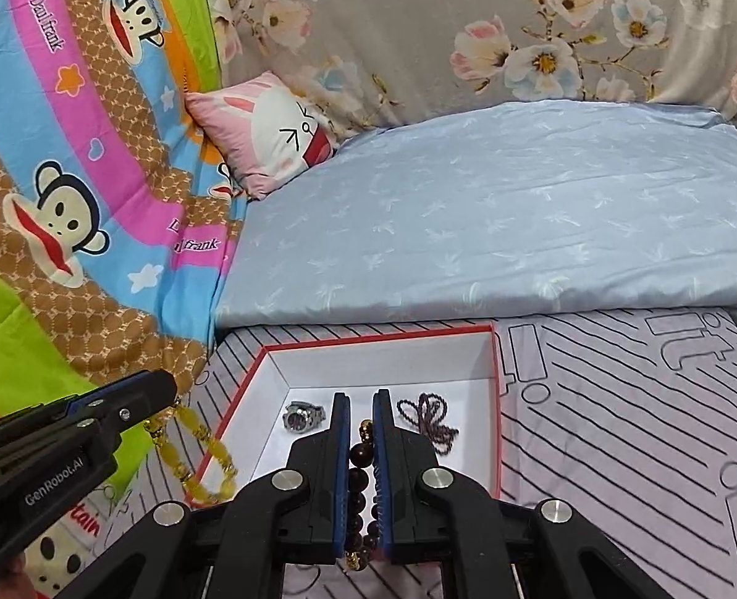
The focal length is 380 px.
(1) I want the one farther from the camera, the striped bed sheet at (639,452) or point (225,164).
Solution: point (225,164)
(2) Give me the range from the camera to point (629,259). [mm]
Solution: about 367 mm
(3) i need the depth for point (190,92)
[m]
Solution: about 0.801 m
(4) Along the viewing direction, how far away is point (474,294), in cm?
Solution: about 40.1 cm
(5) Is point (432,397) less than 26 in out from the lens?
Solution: yep
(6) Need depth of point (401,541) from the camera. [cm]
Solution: about 6.0 cm
